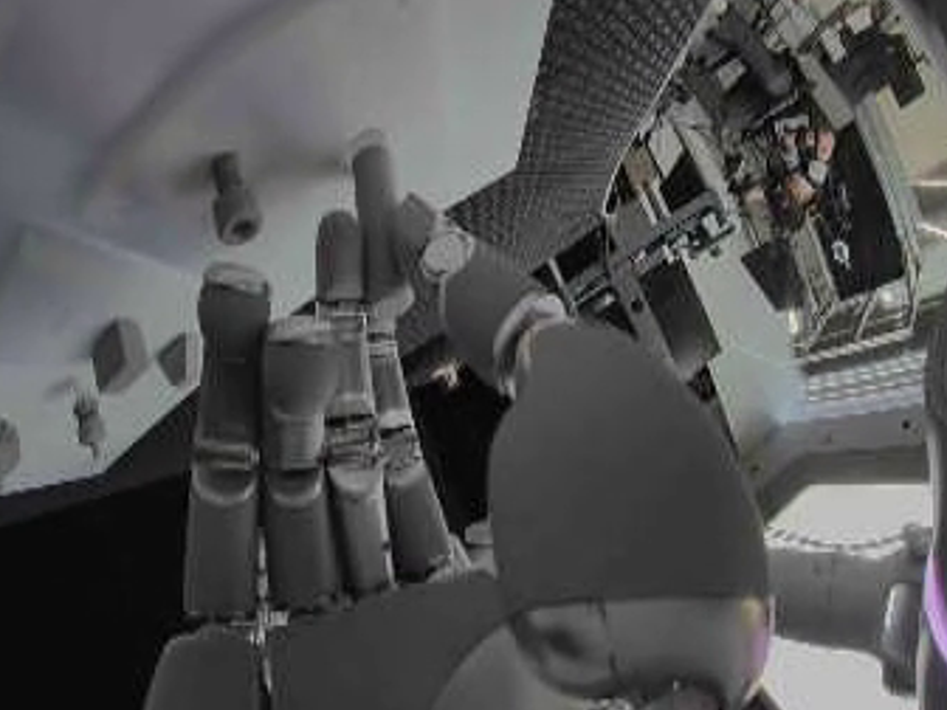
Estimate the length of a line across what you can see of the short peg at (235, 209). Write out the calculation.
Real size ≈ 2.2 cm
Edges: (232, 152), (238, 242)
Size in the image = √((238 − 232)² + (242 − 152)²) = 90 px
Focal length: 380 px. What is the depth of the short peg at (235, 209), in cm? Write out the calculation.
Depth = focal length × real size ÷ size in the image = 380 × 2.2 ÷ 90 = 9.3 cm
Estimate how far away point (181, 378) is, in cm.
14.7
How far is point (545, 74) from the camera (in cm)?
16.3
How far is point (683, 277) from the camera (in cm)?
118.0
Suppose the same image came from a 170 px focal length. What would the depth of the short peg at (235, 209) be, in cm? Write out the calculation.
Depth = focal length × real size ÷ size in the image = 170 × 2.2 ÷ 90 = 4.2 cm
